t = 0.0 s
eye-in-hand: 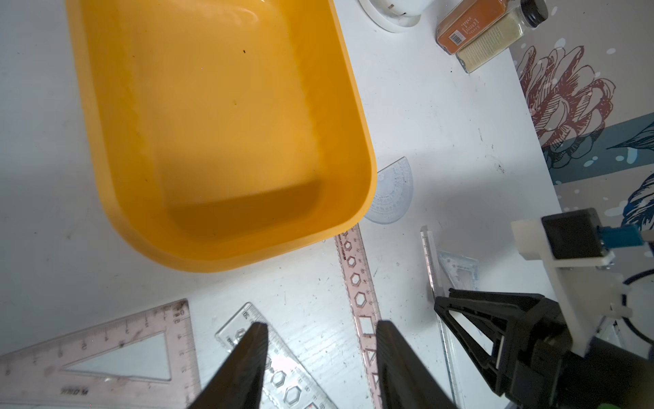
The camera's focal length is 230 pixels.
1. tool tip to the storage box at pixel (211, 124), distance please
Approximately 17.3 cm.
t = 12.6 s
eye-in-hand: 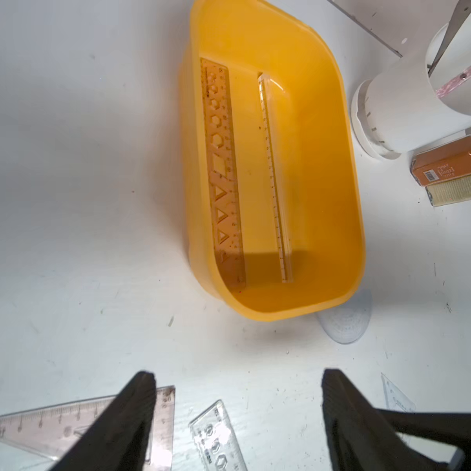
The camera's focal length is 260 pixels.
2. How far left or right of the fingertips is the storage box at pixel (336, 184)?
10.0 cm right.
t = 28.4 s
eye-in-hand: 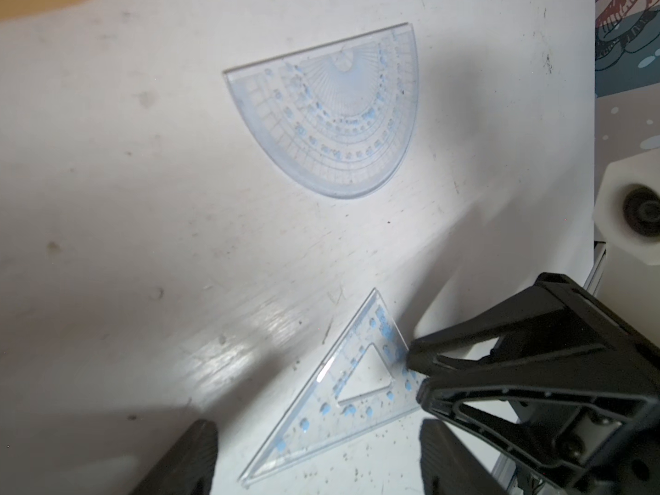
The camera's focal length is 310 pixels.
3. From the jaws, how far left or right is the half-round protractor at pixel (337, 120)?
0.7 cm right.
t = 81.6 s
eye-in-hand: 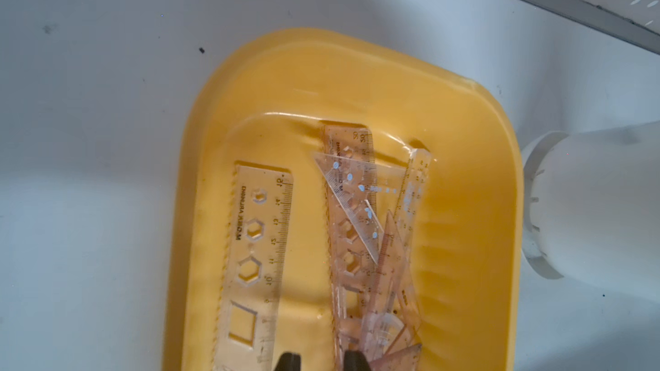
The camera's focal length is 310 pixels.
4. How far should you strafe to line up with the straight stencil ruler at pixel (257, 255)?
3.6 cm left.
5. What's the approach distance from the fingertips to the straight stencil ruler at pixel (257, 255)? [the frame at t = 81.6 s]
Approximately 7.0 cm.
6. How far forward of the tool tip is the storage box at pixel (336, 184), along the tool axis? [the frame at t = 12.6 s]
Approximately 20.3 cm.
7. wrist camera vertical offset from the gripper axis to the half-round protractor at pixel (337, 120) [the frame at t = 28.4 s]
7.8 cm up.
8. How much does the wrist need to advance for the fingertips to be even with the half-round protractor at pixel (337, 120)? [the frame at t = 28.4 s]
Approximately 7.2 cm.
